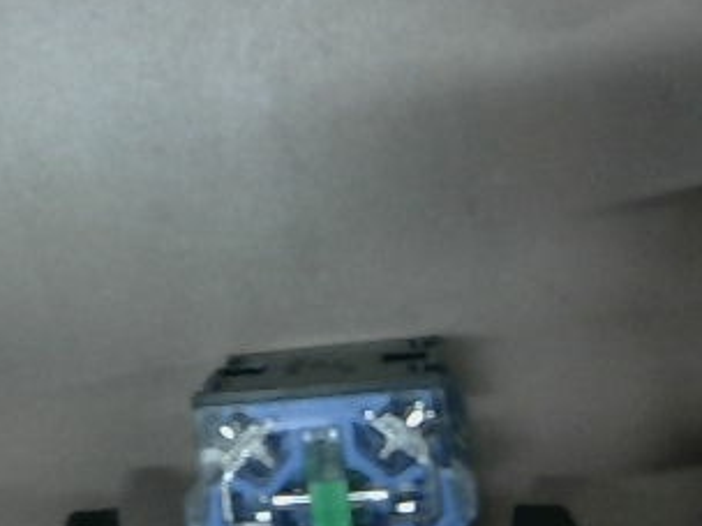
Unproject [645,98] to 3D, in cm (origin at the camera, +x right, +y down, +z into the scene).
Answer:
(4.2, -2.4, 15.8)

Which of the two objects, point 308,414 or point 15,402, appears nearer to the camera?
point 308,414

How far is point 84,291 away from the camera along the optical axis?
167mm

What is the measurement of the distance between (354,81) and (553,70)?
29 millimetres

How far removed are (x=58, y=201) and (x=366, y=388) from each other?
0.188 feet

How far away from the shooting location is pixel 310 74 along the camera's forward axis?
0.524ft

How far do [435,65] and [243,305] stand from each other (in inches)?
1.84

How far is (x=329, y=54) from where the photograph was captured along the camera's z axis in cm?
15.9

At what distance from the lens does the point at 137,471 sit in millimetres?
171

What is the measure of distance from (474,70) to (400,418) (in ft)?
0.170

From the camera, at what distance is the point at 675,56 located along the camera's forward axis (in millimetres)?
157

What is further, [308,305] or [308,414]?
[308,305]

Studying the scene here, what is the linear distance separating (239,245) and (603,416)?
2.35 inches

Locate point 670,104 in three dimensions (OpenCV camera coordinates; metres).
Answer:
(0.045, -0.023, 0.158)

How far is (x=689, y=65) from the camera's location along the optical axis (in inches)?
6.18

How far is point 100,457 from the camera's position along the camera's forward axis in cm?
17.1

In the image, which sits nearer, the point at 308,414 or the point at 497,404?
the point at 308,414

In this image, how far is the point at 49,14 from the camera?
0.524 ft

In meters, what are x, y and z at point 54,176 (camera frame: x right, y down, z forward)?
(-0.047, -0.013, 0.164)

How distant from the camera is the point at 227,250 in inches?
6.48
